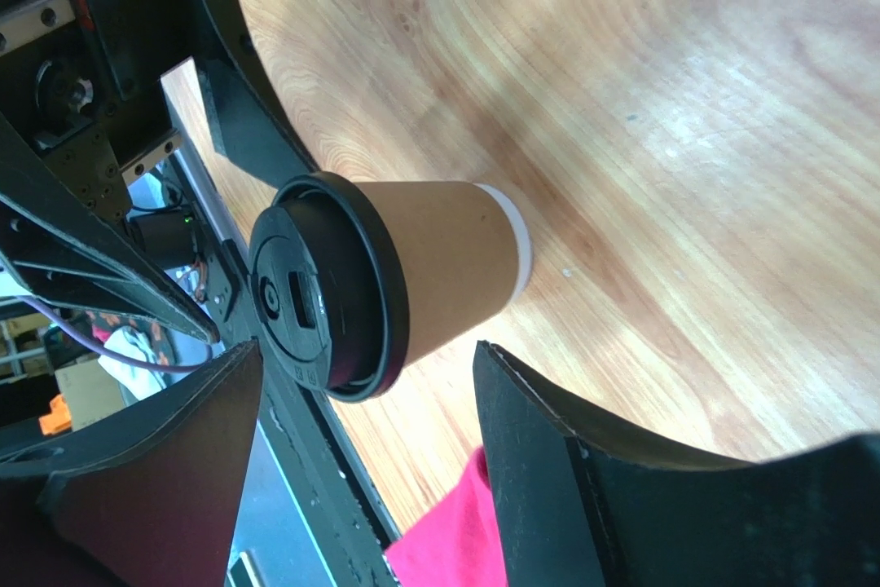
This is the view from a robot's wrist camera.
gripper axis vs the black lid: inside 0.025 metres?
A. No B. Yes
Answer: B
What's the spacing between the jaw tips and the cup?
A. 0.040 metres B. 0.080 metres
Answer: A
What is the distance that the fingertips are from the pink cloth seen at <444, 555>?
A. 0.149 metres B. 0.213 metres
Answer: B
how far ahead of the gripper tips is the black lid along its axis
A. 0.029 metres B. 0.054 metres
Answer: A
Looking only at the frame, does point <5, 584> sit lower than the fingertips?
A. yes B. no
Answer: A
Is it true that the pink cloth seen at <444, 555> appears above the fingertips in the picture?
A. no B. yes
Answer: A
